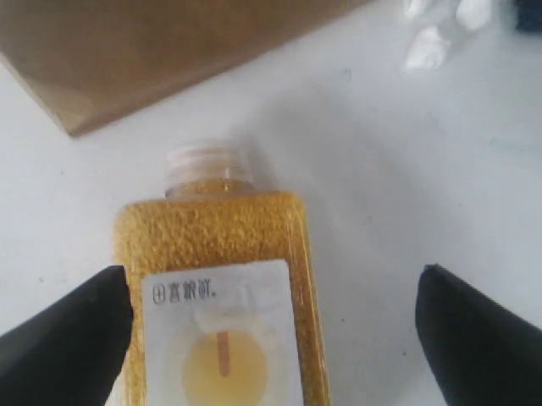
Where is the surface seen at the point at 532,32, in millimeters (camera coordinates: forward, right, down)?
(263, 164, -95)

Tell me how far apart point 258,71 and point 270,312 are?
0.142 m

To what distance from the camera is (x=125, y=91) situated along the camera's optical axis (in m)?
0.197

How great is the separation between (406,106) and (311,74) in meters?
0.061

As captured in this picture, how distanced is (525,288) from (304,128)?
5.98 inches

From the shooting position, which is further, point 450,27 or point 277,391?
point 450,27

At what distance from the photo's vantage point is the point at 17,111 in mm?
221

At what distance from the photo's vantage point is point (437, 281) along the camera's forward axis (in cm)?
10.5

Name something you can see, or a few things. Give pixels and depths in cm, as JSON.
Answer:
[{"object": "yellow-grain bottle", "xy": [216, 245], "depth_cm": 16.8}]

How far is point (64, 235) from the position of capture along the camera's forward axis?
0.210 metres

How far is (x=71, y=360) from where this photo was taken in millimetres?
86

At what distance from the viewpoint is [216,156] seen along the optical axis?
7.15 inches

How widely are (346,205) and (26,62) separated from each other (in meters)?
0.163

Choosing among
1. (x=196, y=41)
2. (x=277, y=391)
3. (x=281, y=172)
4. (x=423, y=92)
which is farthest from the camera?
(x=423, y=92)

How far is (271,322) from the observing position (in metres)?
0.161

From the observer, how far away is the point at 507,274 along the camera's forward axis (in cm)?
23.5

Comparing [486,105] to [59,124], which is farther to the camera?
[486,105]

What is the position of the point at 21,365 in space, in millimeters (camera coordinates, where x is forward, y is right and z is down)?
(70, -41, 30)
